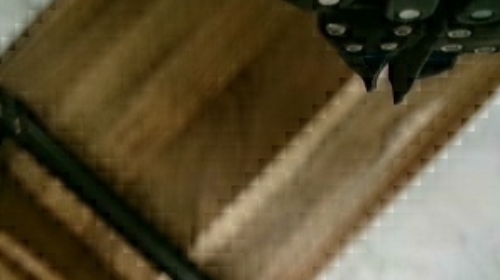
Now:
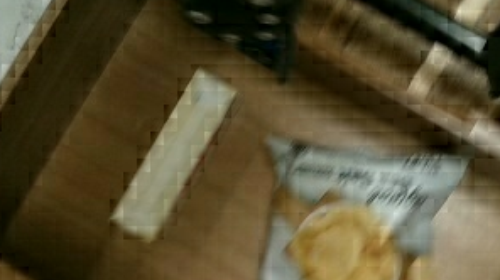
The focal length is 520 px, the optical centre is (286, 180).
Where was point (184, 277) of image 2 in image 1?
out of view
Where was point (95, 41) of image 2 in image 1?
out of view
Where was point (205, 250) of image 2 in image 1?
out of view
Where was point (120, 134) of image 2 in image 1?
out of view
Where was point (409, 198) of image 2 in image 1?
out of view
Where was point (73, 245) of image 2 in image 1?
out of view
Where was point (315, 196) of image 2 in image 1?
out of view
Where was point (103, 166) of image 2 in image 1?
out of view
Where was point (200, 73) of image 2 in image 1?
out of view
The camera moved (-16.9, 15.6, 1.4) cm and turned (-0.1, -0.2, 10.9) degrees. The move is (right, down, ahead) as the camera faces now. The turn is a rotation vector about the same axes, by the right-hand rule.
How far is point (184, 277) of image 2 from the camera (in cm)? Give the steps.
Same point in image 1: out of view, so can't triangulate
Depth by eye: about 37.4 cm
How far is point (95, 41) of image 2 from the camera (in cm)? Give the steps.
Same point in image 1: out of view, so can't triangulate
Depth by eye: about 35.3 cm
